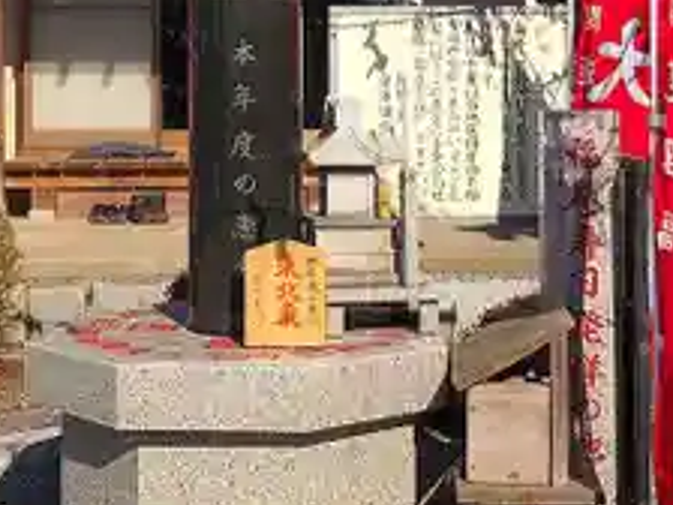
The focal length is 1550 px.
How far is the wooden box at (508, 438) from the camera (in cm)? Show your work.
Opposite edges: (513, 376), (512, 486)
Real span ≈ 32.0 cm
Span in the image = sqrt((513 - 512)^2 + (486 - 376)^2) = 110 px
Depth = focal length * real span / span in the image = 1550 * 32.0 / 110 = 450.9 cm
